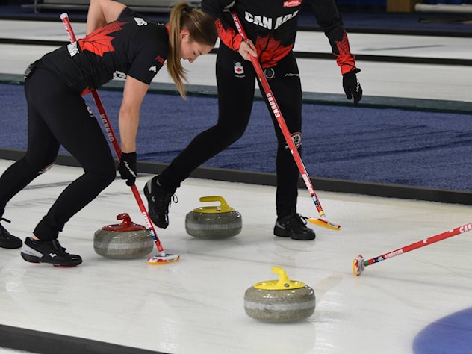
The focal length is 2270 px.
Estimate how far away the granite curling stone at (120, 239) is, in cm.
807.8
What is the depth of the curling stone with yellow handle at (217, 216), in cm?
871.9
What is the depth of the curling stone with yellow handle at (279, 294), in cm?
650.4
